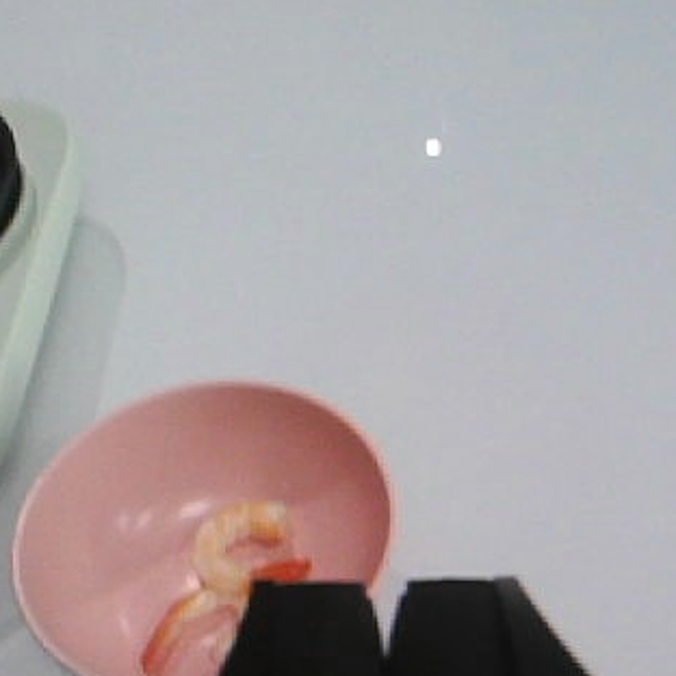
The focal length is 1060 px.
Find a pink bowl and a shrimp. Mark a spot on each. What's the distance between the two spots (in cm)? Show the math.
Pink bowl: pixel (109, 521), depth ≈ 41.3 cm
Shrimp: pixel (226, 568), depth ≈ 41.3 cm
Difference across the image ≈ 4.9 cm
Depth difference = 41.3 - 41.3 = 0.0 cm
Distance = √(difference across the image² + depth difference²) = √(4.9² + 0.0²) = 4.9 cm
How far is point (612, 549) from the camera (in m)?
0.433
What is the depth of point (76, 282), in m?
0.549
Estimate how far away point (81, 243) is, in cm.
57.0
